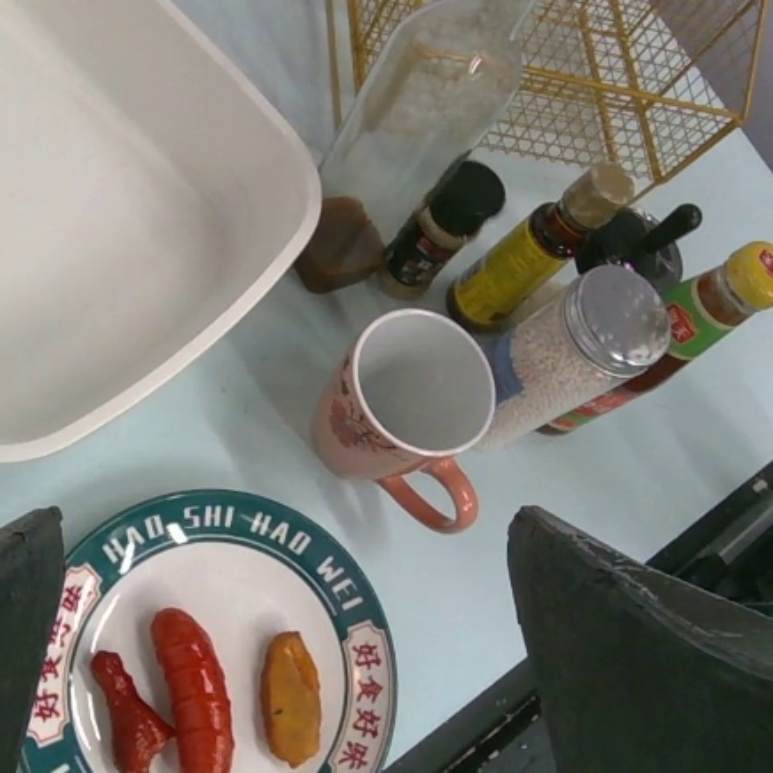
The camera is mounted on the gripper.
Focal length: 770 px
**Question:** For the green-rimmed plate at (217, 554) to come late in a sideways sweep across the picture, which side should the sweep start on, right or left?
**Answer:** Right.

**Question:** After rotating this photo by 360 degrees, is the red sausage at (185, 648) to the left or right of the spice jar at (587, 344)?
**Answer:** Left.

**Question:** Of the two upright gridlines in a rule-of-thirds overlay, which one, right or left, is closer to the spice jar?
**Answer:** Right.

